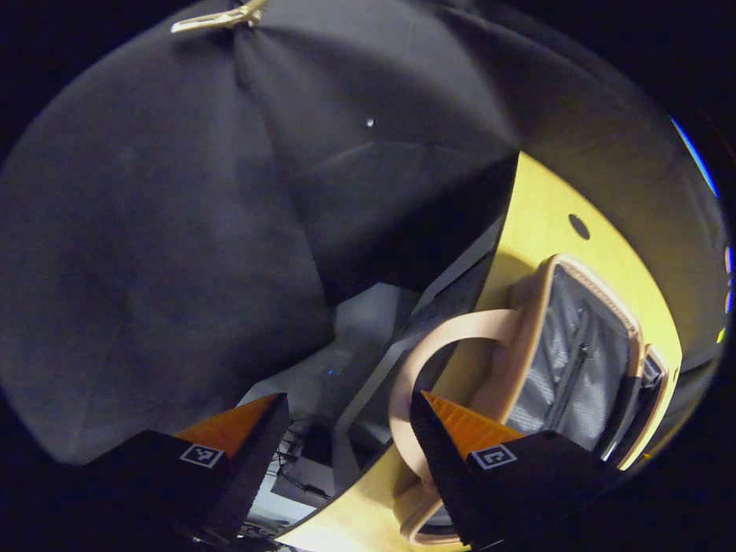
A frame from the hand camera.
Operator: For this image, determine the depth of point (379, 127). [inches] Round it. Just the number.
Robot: 14
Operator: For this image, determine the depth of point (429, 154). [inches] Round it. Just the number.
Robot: 18
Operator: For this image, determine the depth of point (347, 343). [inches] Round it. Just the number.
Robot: 40
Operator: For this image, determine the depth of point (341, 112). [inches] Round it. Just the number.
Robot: 11
